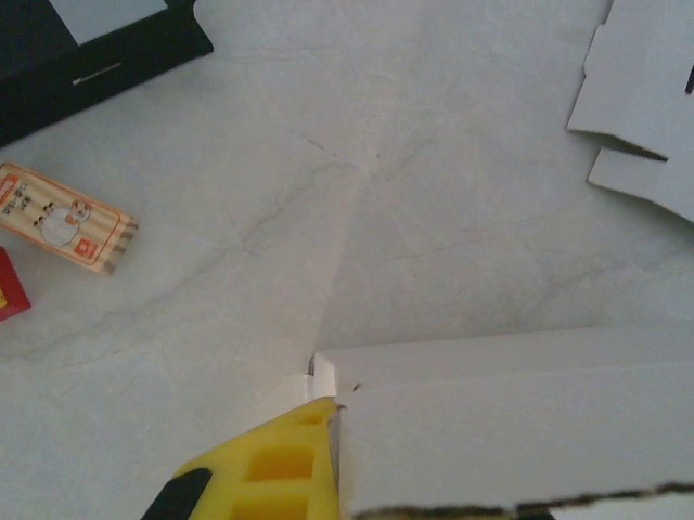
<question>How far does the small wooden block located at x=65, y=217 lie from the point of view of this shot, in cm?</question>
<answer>18.7 centimetres.</answer>
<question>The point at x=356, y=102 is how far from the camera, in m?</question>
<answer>0.239 metres.</answer>
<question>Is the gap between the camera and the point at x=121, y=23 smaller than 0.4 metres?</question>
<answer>Yes.</answer>
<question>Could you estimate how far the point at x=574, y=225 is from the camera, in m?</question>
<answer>0.252 metres.</answer>
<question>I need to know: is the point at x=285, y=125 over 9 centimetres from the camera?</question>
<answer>Yes.</answer>
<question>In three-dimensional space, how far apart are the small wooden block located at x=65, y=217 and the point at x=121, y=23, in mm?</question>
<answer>87 millimetres.</answer>
